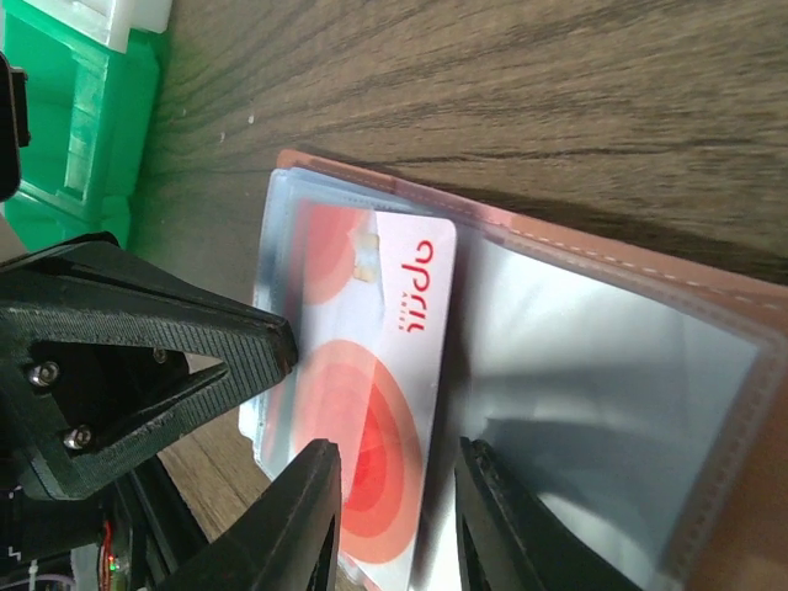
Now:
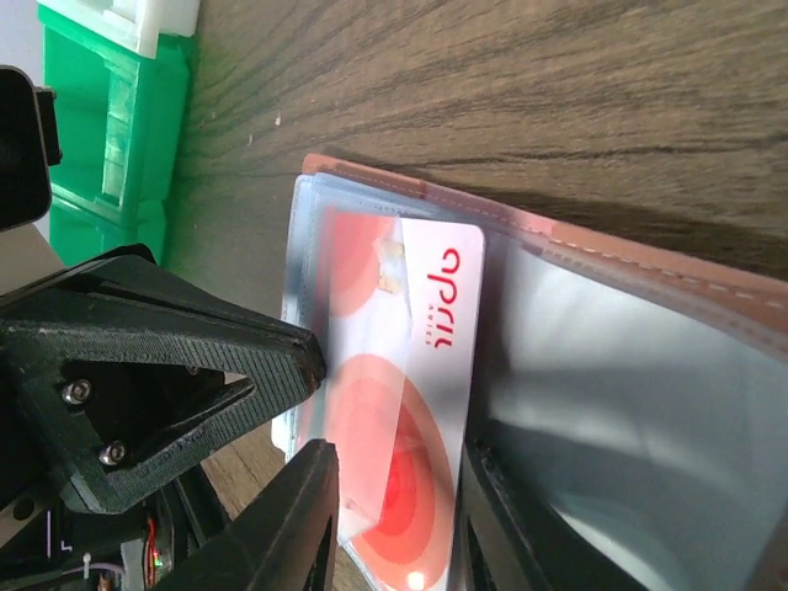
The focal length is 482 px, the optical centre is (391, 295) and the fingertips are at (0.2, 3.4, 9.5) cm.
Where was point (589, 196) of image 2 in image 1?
[539, 191]
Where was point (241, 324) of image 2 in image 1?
[216, 309]
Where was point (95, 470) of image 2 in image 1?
[59, 454]
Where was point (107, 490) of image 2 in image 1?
[71, 475]
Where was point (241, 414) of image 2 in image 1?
[213, 397]
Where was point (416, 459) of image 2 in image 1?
[386, 437]
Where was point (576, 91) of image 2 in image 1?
[530, 98]
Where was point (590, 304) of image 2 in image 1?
[545, 287]
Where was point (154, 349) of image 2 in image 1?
[128, 331]
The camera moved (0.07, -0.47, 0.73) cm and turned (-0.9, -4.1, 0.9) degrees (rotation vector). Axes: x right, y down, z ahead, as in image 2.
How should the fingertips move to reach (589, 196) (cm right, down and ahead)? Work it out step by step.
Same point in image 1: (539, 191)
Lens distortion: small
Corrected for the turn = (539, 191) rotated by (0.9, 4.1, -0.9) degrees = (576, 178)
Disparity in y = 178 - 196 = -18 px
Pixels from centre = 178 - 295 = -117 px
Depth = (focal length · move down - pixels from centre · move ahead) / disparity = (482 · (-0.47) - (-117) · 0.73) / (-18) = (-226.54 - (-85.41)) / (-18) = -141.13 / (-18) = 7.8 cm
Right of the camera = (x - centre x) · depth / focal length = (589 - 391) · 7.8 / 482 = 3.2 cm
Down from the camera = (y - centre y) · depth / focal length = (196 - 295) · 7.8 / 482 = -1.6 cm
Offset = (right, down, depth) - fingertips = (3.2, -1.6, 7.8) - (0.2, 3.4, 9.5) = (3.0, -5.0, -1.7) cm
Is that point where the fingertips would close? no
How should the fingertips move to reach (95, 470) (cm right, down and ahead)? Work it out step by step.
Same point in image 1: (59, 454)
Lens distortion: small
Corrected for the turn = (59, 454) rotated by (0.9, 4.1, -0.9) degrees = (111, 443)
Disparity in y = 443 - 470 = -27 px
Pixels from centre = 443 - 295 = 148 px
Depth = (focal length · move down - pixels from centre · move ahead) / disparity = (482 · (-0.47) - 148 · 0.73) / (-27) = (-226.54 - 108.04) / (-27) = -334.58 / (-27) = 12.4 cm
Right of the camera = (x - centre x) · depth / focal length = (95 - 391) · 12.4 / 482 = -7.6 cm
Down from the camera = (y - centre y) · depth / focal length = (470 - 295) · 12.4 / 482 = 4.5 cm
Offset = (right, down, depth) - fingertips = (-7.6, 4.5, 12.4) - (0.2, 3.4, 9.5) = (-7.8, 1.1, 2.9) cm
Is that point where the fingertips would close? no
